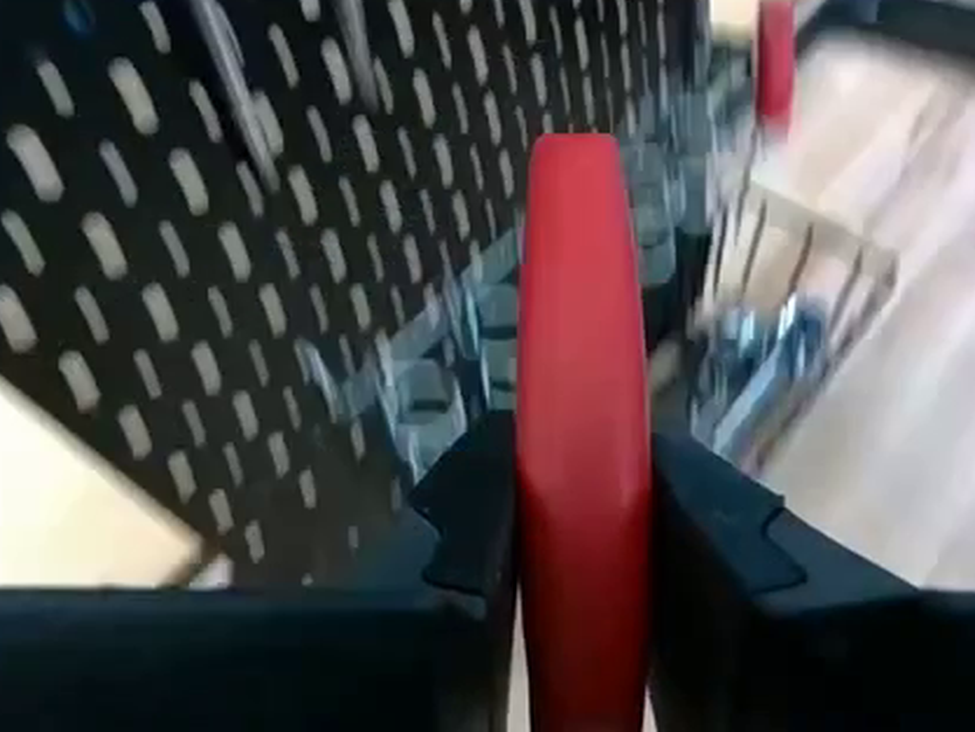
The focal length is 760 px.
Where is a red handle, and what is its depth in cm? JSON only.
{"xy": [585, 396], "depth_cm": 8.3}
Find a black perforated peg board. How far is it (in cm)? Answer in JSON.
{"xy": [220, 298], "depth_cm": 21.8}
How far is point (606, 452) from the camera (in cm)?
8.1
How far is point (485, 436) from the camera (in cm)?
9.5
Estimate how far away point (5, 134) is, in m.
0.164
